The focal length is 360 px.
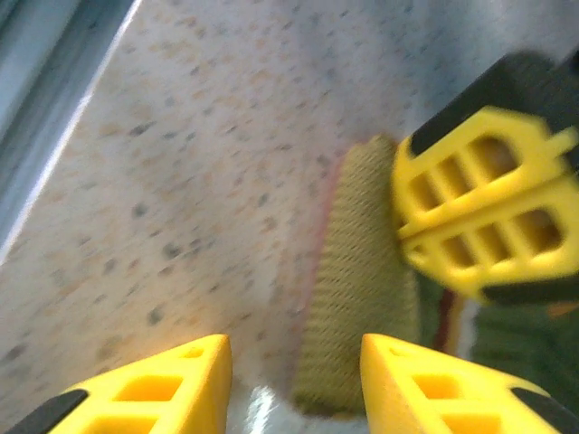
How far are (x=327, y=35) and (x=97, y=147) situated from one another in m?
0.086

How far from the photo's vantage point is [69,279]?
7.9 cm

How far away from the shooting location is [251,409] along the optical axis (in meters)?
0.100

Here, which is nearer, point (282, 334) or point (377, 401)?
point (377, 401)

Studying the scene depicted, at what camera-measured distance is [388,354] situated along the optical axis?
7.6cm

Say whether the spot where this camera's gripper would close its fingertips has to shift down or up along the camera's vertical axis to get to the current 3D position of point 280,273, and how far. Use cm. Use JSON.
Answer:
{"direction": "up", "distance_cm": 1.9}

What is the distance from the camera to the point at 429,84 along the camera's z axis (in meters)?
0.155

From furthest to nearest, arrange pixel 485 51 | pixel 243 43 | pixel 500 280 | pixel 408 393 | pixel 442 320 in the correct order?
1. pixel 485 51
2. pixel 442 320
3. pixel 243 43
4. pixel 500 280
5. pixel 408 393

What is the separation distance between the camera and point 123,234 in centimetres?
8.5

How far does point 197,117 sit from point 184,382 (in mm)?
67

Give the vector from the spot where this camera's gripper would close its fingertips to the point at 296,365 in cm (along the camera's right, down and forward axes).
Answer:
(0.0, 1.0, 1.7)

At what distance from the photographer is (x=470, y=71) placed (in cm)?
17.5

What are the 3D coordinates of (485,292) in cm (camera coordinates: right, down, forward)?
(5.0, 1.9, 9.1)

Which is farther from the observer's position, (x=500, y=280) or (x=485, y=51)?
(x=485, y=51)

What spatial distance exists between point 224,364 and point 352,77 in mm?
106

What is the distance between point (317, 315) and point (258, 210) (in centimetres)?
3.5

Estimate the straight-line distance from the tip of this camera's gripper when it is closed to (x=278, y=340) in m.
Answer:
0.014

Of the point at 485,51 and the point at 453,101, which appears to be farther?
the point at 485,51

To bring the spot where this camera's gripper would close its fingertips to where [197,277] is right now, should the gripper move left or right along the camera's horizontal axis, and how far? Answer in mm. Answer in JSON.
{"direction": "left", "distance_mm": 26}

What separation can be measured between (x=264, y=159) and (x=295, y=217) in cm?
2.0

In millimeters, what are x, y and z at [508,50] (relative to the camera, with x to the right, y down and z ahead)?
(123, -97, 198)

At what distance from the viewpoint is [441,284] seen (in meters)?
0.133

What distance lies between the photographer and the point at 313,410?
100 millimetres

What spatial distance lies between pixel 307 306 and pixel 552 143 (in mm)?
77

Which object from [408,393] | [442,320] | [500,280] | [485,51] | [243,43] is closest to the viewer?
[408,393]

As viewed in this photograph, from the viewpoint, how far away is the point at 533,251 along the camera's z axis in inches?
3.05

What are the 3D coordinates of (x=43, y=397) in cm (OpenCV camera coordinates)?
(-5.3, 3.8, 7.5)
